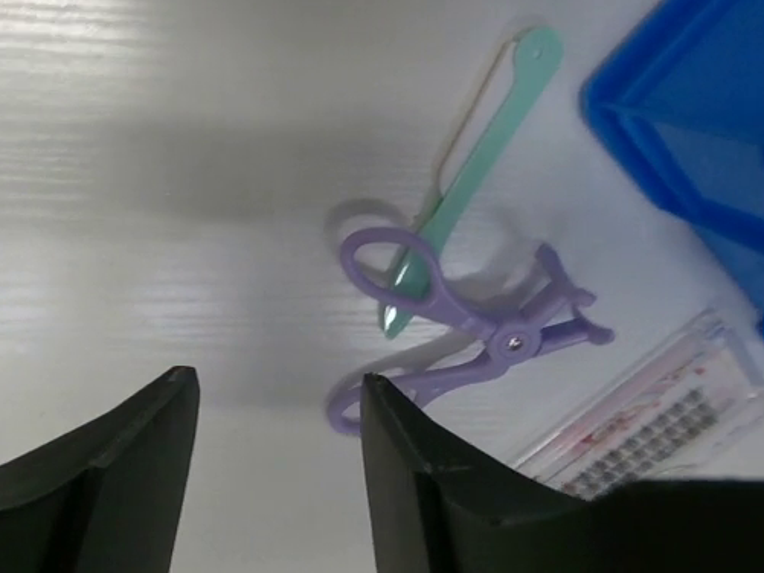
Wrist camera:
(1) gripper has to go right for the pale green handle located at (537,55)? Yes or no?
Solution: Yes
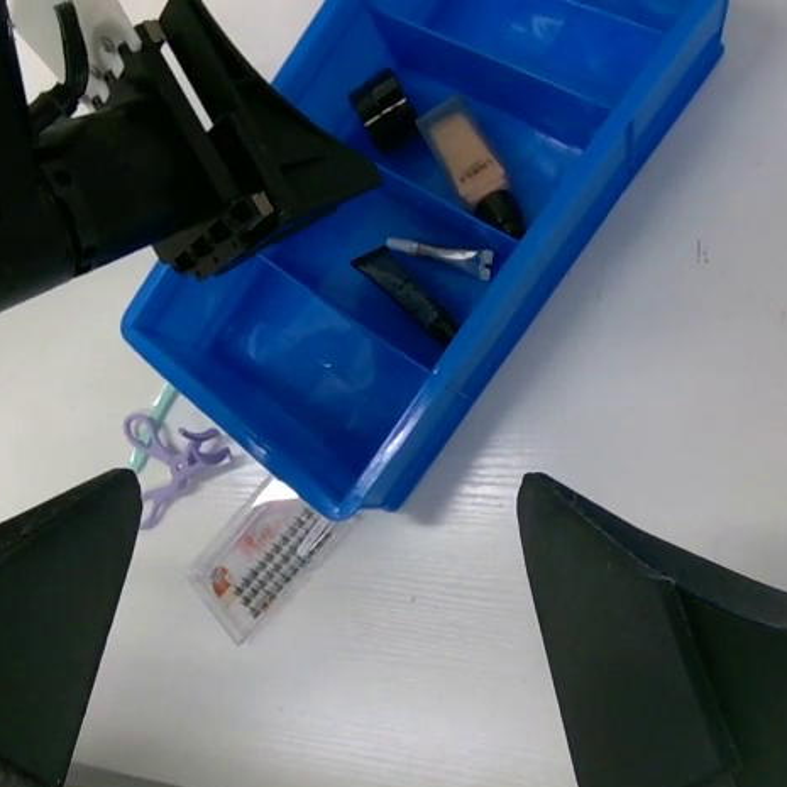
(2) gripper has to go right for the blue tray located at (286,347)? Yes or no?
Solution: No
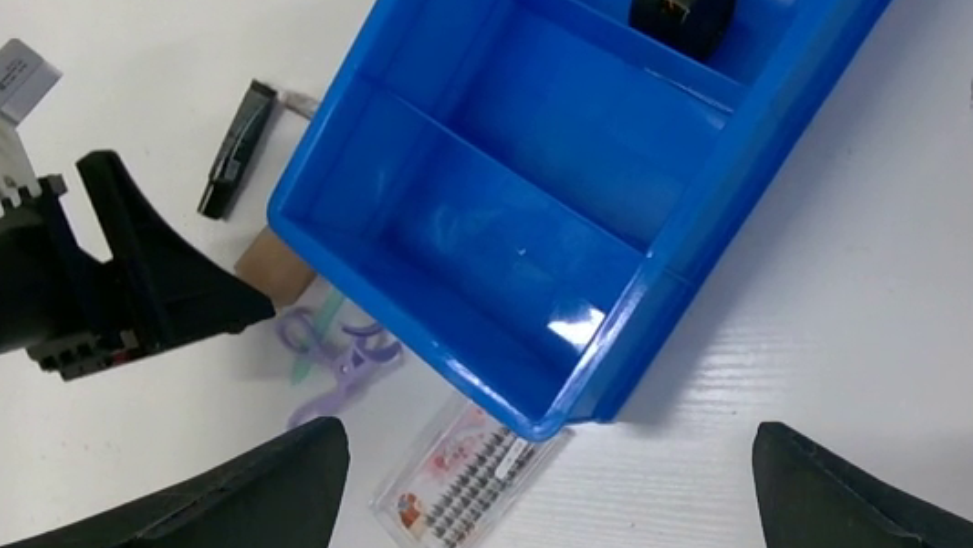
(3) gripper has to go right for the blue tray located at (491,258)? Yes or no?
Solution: No
